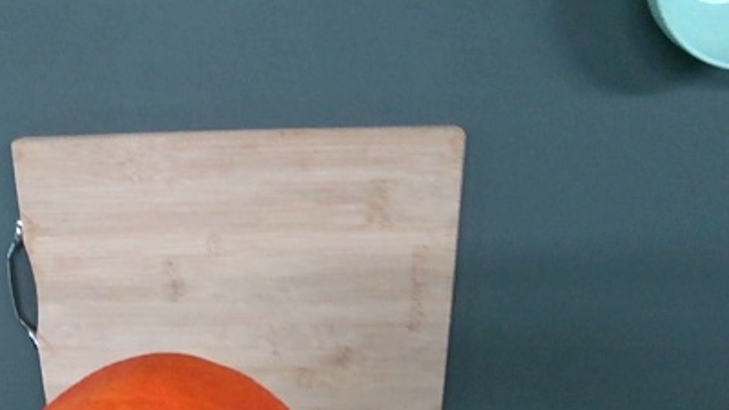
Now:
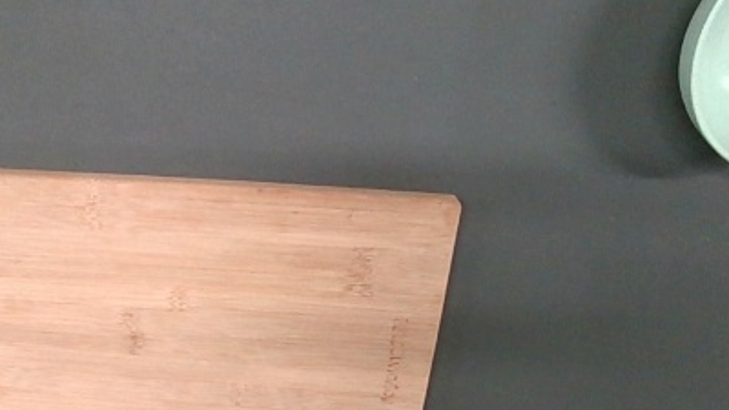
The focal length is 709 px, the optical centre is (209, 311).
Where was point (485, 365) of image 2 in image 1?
[502, 288]
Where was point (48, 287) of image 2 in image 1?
[94, 242]
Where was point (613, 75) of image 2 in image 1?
[589, 4]
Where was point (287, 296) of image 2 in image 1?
[313, 232]
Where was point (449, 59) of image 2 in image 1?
[441, 2]
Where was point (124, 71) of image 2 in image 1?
[156, 38]
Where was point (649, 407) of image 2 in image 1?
[661, 318]
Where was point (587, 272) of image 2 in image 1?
[587, 189]
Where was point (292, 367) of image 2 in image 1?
[323, 302]
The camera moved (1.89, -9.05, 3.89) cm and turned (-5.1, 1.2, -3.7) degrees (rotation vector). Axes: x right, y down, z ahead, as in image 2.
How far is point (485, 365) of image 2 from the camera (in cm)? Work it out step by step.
Match in image 1: (502, 288)
Lens distortion: small
Without the rotation = (502, 288) rotated by (5.1, -1.2, 3.7) degrees = (489, 243)
Disparity in y = 243 - 365 = -122 px
Pixels from centre = 243 - 311 = -68 px
Depth = (focal length · move down - pixels from centre · move ahead) / disparity = (709 · (-9.05) - (-68) · 3.89) / (-122) = (-6416.45 - (-264.52)) / (-122) = -6151.93 / (-122) = 50.4 cm
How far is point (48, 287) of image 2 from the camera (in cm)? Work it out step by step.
Match in image 1: (94, 242)
Lens distortion: small
Without the rotation = (94, 242) rotated by (5.1, -1.2, 3.7) degrees = (84, 169)
Disparity in y = 169 - 287 = -118 px
Pixels from centre = 169 - 311 = -142 px
Depth = (focal length · move down - pixels from centre · move ahead) / disparity = (709 · (-9.05) - (-142) · 3.89) / (-118) = (-6416.45 - (-552.38)) / (-118) = -5864.07 / (-118) = 49.7 cm
